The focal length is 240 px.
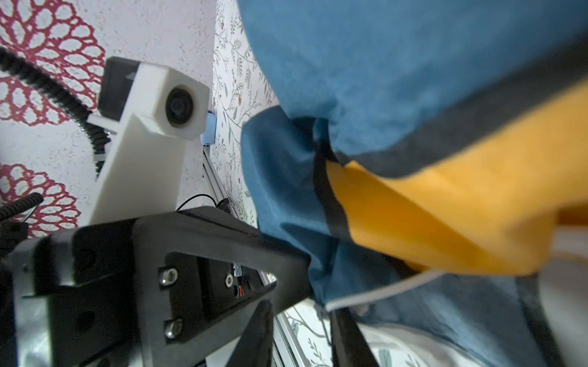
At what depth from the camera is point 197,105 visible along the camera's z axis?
0.13 m

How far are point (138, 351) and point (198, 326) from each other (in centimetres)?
2.3

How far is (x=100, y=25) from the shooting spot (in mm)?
397

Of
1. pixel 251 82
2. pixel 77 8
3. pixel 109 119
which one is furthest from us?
pixel 77 8

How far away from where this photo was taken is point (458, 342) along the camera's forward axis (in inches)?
3.78

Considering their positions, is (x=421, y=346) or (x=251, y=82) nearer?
(x=421, y=346)

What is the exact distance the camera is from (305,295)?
0.10 meters

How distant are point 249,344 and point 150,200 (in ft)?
0.31

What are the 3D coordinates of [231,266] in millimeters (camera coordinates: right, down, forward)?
(-33, 42, 135)

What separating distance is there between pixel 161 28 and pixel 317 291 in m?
0.51

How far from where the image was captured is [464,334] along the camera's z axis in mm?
92

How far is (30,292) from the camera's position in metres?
0.09

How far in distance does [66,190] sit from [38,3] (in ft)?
0.94

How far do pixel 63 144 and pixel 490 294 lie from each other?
1.996 feet

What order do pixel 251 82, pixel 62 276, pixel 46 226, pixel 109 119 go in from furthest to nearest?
pixel 46 226, pixel 251 82, pixel 109 119, pixel 62 276

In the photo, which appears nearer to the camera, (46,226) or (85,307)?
(85,307)

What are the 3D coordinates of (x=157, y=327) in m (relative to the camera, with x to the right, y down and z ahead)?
(-0.053, 0.052, 0.098)

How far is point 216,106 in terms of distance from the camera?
0.46 metres

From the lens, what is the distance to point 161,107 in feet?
0.38

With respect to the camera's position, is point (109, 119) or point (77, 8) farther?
point (77, 8)

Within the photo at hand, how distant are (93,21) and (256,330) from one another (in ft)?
1.71

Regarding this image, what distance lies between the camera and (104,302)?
9.9 cm

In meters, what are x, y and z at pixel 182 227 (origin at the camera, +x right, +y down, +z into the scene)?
(-0.047, 0.017, 0.105)
